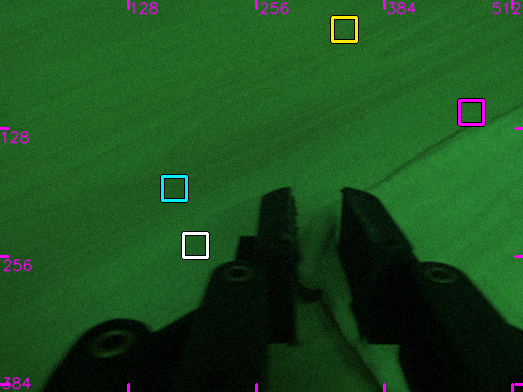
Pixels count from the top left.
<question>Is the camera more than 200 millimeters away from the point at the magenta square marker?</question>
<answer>nope</answer>
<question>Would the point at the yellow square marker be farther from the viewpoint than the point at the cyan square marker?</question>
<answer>yep</answer>
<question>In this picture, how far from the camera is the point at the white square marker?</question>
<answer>114 millimeters</answer>
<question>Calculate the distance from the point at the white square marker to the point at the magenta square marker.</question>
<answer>118 millimeters</answer>
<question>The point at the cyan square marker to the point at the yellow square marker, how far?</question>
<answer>103 millimeters</answer>
